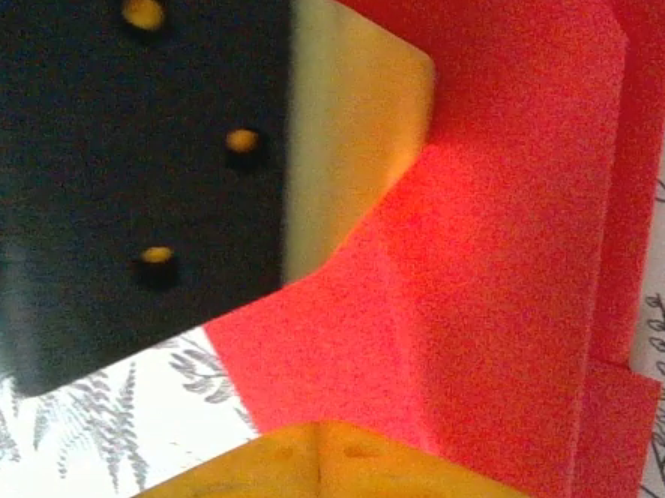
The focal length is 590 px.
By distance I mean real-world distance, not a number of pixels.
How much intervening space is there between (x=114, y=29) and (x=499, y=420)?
0.084m

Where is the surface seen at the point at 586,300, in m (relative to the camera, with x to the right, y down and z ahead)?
(0.037, 0.008, 0.087)

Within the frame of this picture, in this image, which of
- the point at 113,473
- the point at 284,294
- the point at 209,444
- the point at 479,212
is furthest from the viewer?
the point at 113,473

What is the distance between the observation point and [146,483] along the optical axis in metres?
0.189

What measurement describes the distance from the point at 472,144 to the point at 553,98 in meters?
0.014

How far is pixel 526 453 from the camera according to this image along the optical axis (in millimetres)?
99

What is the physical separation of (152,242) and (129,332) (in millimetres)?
12

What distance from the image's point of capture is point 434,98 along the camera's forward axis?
0.312 feet

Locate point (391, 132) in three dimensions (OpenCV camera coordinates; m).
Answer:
(0.008, -0.016, 0.083)

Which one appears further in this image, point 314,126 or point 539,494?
point 539,494

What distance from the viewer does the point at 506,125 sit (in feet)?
0.291

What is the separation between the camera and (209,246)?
2.67 inches

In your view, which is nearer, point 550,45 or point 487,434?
point 550,45

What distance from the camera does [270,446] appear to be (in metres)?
0.082

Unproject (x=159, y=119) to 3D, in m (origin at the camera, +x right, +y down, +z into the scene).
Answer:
(-0.018, -0.013, 0.059)

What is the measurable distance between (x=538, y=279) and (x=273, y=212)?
45 millimetres

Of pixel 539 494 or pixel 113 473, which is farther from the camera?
pixel 113 473

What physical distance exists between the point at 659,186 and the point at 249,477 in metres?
0.065

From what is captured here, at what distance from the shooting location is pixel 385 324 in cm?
11.3

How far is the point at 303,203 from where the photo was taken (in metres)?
0.070

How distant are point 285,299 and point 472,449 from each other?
0.048 metres

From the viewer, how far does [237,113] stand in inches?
2.45

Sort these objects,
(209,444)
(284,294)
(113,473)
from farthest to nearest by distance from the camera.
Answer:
1. (113,473)
2. (209,444)
3. (284,294)
